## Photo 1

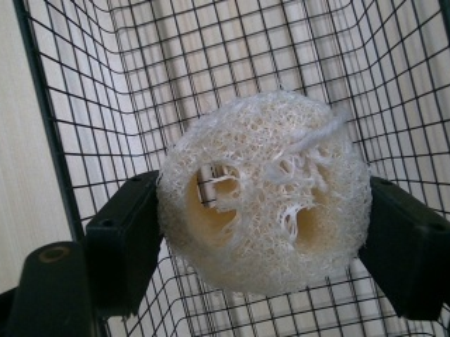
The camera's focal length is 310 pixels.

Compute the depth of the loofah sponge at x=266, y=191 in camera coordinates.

0.072 metres.

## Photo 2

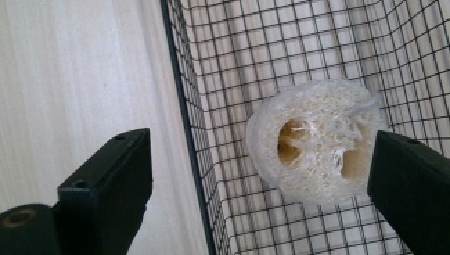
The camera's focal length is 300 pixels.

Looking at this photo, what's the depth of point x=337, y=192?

0.143 metres.

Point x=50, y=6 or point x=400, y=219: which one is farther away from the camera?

Point x=50, y=6.

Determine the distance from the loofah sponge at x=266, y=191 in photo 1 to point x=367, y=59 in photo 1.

0.143 metres.

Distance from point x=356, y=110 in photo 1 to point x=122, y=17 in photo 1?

0.154 metres.

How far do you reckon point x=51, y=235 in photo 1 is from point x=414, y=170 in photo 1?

0.229 metres.

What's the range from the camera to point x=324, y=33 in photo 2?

0.222 metres.

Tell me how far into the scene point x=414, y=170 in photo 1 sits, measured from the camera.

0.177 metres.

